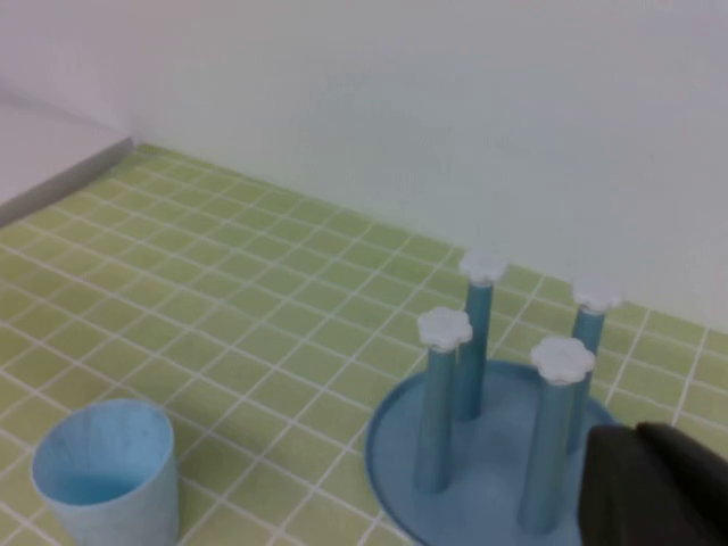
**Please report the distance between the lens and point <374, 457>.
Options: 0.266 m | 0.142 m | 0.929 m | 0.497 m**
0.497 m

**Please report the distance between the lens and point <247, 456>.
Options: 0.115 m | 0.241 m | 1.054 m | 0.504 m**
0.504 m

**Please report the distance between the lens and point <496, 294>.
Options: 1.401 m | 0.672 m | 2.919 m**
0.672 m

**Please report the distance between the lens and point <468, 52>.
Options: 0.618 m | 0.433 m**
0.618 m

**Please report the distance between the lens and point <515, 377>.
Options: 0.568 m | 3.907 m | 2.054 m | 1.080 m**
0.568 m

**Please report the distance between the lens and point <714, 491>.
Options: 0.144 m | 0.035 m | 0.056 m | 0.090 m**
0.090 m

